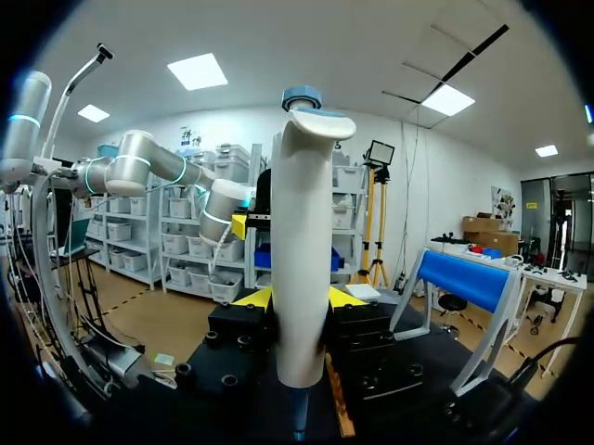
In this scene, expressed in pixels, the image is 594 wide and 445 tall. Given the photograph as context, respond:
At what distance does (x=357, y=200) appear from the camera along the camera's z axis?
7.686ft

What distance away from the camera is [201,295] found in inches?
75.25

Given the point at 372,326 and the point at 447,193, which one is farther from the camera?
the point at 447,193

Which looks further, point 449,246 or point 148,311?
point 449,246

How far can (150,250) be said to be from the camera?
205.2 cm

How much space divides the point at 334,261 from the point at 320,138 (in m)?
1.904

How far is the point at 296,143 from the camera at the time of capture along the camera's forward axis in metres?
0.064

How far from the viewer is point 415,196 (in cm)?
254.0

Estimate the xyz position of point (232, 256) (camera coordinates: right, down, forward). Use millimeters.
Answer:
(-720, 420, 1944)

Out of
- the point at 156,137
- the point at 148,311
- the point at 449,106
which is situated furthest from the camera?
the point at 156,137

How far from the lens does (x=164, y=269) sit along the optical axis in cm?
204.6

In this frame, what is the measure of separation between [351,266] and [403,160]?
172.9 cm

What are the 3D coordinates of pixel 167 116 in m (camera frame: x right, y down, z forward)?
(-2.246, -1.684, 2.408)

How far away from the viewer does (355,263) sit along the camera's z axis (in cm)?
222.2

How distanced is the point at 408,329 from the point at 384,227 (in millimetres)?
2205

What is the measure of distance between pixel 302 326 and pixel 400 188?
2855 millimetres

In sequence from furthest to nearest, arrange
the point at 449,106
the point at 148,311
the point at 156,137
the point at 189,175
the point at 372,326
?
the point at 156,137, the point at 449,106, the point at 148,311, the point at 189,175, the point at 372,326

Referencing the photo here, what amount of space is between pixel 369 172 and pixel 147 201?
8.533ft

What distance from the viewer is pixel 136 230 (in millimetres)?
2359

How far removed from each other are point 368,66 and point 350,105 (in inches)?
34.23

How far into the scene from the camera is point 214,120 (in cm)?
243.8

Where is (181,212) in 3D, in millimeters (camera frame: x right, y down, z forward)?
(-1381, -42, 1965)
